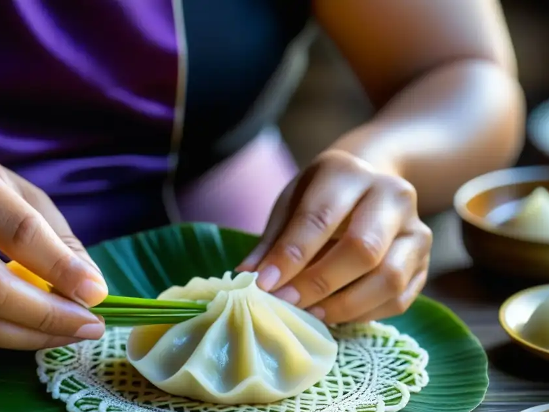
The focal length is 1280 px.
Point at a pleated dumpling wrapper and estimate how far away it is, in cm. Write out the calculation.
Position in the image: (233, 346)
Edge pixels: (128, 344), (336, 346)
Size in the image = √((336 - 128)² + (346 - 344)²) = 208 px
Physical size ≈ 9.0 cm
Distance = focal length · physical size / size in the image = 1280 · 9.0 / 208 = 55.4 cm
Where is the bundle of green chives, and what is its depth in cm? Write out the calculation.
Position in the image: (145, 310)
Edge pixels: (90, 310), (205, 310)
Size in the image = 205 - 90 = 115 px
Physical size ≈ 4.8 cm
Distance = focal length · physical size / size in the image = 1280 · 4.8 / 115 = 53.4 cm
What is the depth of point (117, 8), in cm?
67.5
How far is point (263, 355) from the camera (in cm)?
55.8
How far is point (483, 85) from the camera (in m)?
0.740
